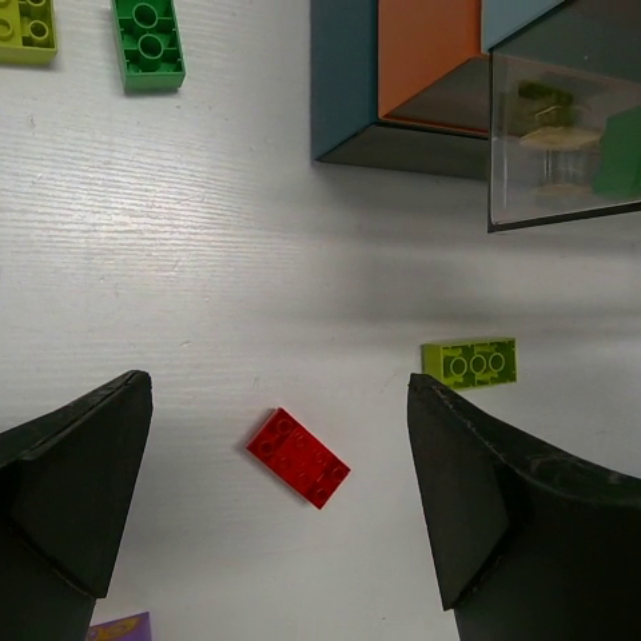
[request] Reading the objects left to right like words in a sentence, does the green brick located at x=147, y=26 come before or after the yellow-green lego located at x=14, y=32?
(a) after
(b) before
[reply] a
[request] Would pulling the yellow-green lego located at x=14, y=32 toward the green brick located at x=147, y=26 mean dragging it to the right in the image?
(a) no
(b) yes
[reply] b
